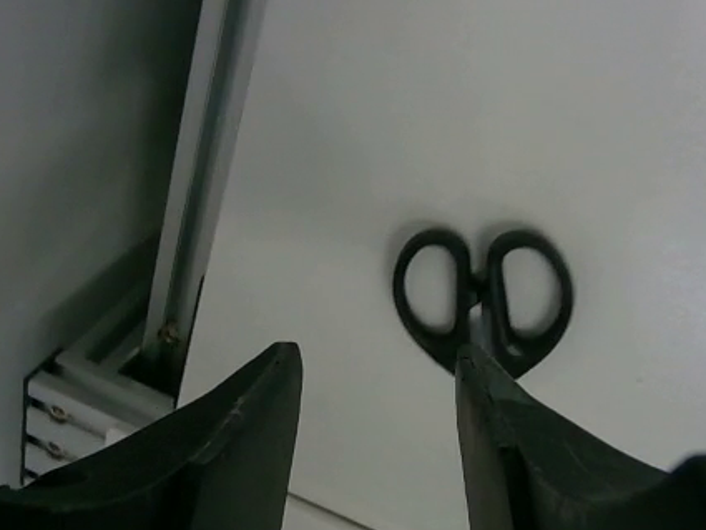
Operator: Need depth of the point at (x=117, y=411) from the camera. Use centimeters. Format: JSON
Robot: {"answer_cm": 32.9}
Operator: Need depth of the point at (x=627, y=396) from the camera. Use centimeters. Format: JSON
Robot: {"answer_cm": 23.5}
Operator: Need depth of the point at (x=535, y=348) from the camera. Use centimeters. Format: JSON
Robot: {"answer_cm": 23.1}
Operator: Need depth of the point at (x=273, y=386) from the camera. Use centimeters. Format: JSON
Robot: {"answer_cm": 11.8}
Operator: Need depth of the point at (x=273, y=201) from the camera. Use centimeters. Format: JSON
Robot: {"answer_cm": 24.2}
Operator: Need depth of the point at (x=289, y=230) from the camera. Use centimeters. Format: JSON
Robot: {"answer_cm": 24.6}
